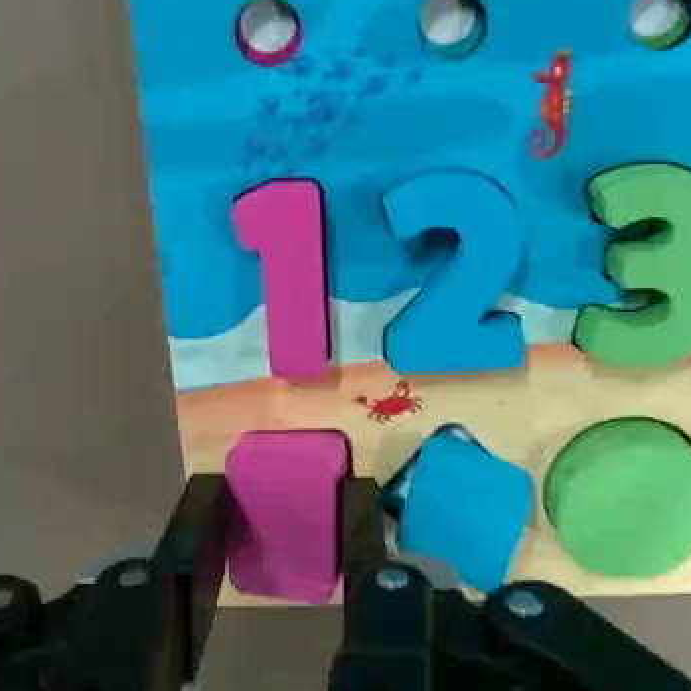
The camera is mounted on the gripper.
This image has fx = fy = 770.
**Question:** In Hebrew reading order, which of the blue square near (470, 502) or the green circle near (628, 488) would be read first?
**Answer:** the green circle

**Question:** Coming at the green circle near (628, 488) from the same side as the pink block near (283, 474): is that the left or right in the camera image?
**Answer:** left

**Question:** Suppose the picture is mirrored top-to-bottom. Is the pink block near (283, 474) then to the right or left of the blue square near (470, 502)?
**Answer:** left

